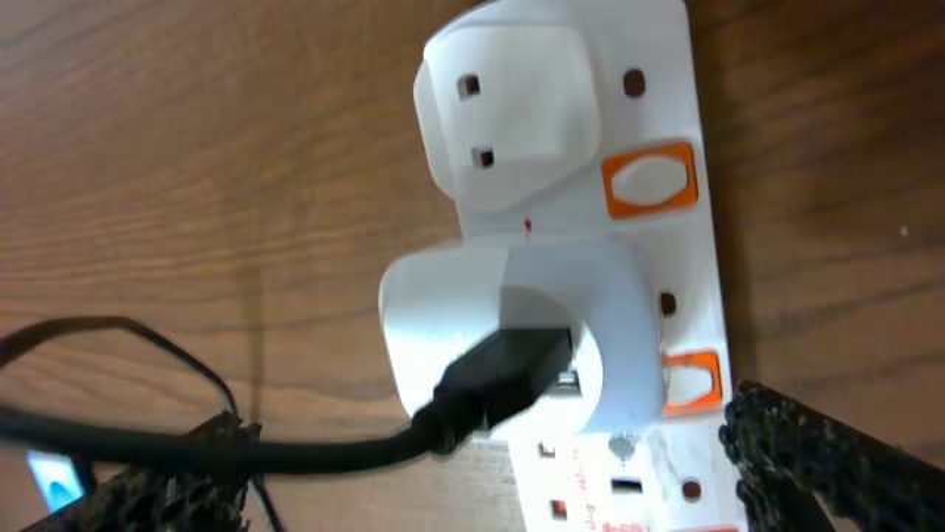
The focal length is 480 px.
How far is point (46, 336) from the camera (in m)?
0.319
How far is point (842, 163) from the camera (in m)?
0.120
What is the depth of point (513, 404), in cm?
7.6
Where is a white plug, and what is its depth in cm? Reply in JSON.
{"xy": [504, 86], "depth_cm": 11.9}
